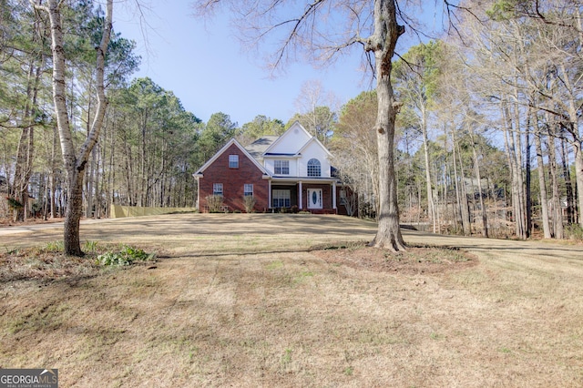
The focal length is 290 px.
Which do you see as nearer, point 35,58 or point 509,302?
point 509,302

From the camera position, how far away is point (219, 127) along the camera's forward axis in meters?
41.8

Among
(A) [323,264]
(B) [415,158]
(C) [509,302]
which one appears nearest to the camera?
(C) [509,302]

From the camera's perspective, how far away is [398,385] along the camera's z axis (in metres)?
2.42

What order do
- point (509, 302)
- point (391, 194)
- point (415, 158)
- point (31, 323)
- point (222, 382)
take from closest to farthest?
point (222, 382) < point (31, 323) < point (509, 302) < point (391, 194) < point (415, 158)

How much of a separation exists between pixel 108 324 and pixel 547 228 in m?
19.3

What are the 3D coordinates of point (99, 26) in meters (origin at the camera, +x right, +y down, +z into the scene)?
(-8.34, -7.27, 12.49)

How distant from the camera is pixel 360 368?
2.64 meters

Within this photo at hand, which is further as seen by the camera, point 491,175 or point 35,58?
point 491,175

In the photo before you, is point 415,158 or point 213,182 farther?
point 415,158

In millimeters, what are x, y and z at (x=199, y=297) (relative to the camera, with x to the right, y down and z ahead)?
(-1237, 1397, 3883)

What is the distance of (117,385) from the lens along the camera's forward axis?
243 centimetres

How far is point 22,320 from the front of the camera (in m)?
3.28

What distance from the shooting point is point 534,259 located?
19.7 feet

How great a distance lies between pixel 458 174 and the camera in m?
31.7

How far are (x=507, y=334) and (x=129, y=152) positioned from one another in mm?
34999

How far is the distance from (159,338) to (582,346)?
437 cm

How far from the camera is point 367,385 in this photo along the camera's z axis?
2.42 meters

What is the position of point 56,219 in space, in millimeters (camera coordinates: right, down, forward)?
(-17268, 1844, 21156)

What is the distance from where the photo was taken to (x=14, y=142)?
20156 mm

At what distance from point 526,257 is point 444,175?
2529 centimetres

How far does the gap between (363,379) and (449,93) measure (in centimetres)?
1585

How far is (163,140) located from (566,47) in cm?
3257
